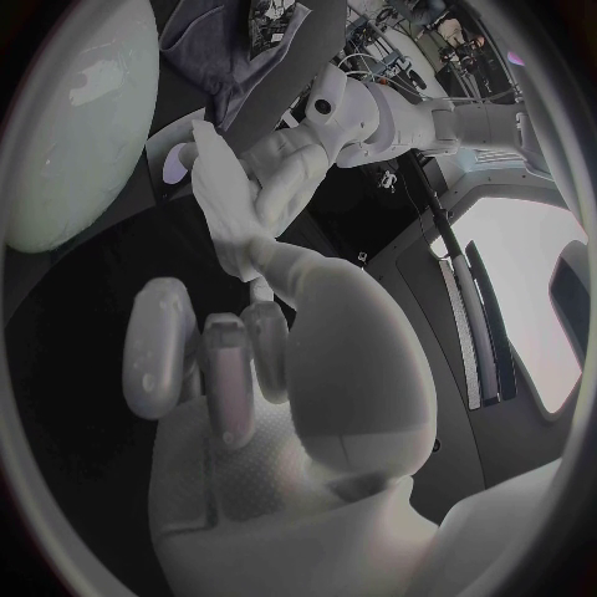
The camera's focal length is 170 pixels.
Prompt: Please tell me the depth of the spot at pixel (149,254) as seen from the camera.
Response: Roughly 0.513 metres.

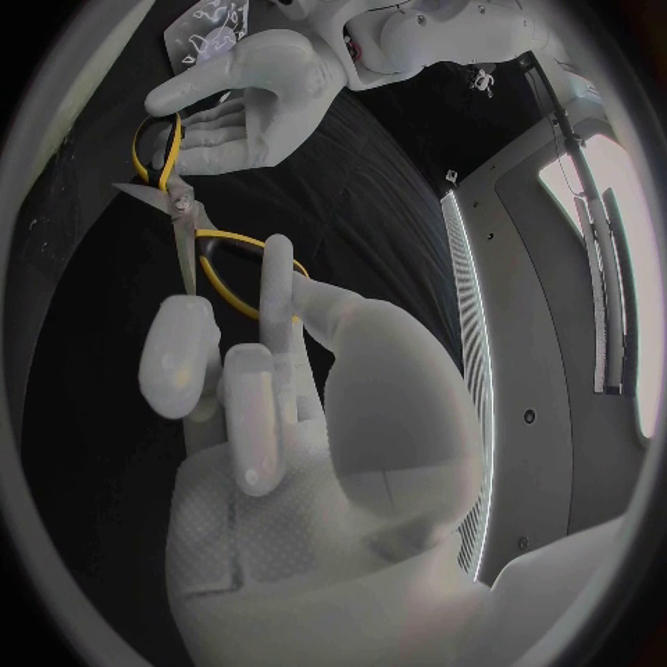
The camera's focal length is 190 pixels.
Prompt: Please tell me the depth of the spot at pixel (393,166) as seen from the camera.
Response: Roughly 1.389 metres.

